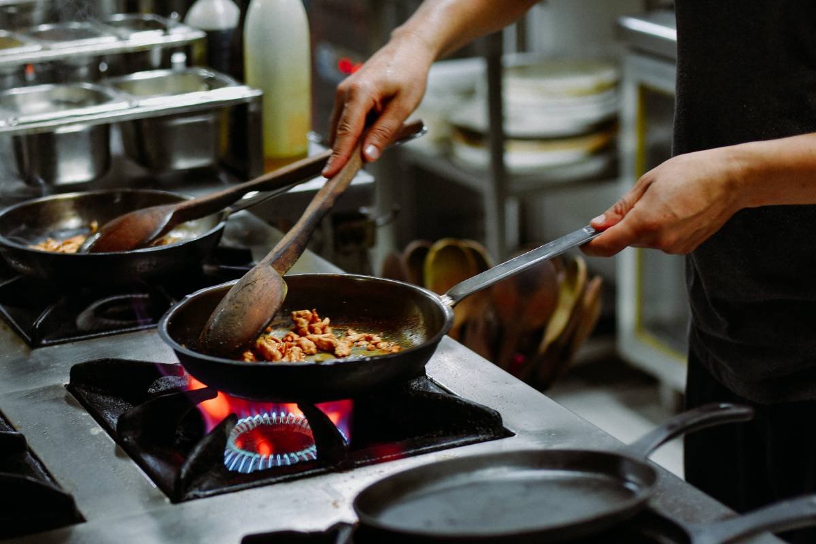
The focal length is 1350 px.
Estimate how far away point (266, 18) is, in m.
1.685
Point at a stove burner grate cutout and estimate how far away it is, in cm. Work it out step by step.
Position in the image: (200, 453)
Endpoints: (79, 401), (510, 434)
Span in pixels = sqrt((510 - 79)**2 + (434 - 401)**2) = 432 px
Physical span ~ 35.6 cm
Distance = focal length * physical span / span in pixels = 1350 * 35.6 / 432 = 111.2 cm
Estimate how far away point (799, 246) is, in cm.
132.3
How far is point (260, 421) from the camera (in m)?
1.144
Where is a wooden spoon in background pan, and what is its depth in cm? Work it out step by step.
Position in the image: (207, 204)
Endpoints: (80, 248), (423, 126)
Span in pixels = sqrt((423 - 80)**2 + (248 - 126)**2) = 364 px
Physical span ~ 37.6 cm
Distance = focal length * physical span / span in pixels = 1350 * 37.6 / 364 = 139.5 cm
